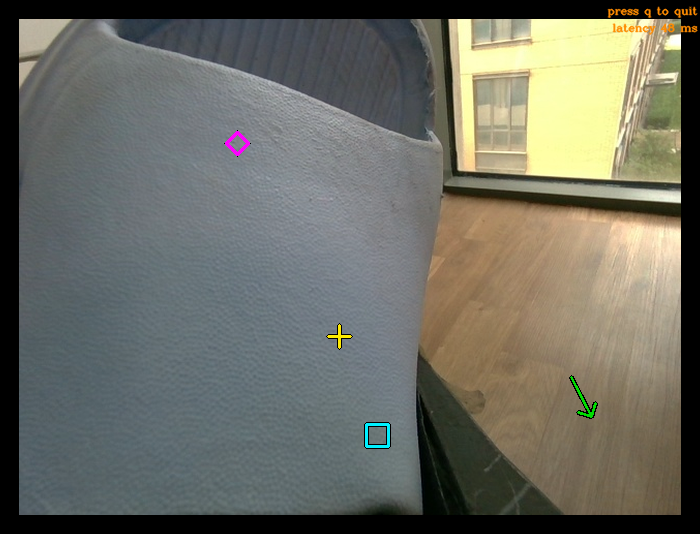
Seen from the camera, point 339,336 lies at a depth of 7 cm.
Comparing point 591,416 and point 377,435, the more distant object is point 591,416.
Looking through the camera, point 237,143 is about 7 cm away.
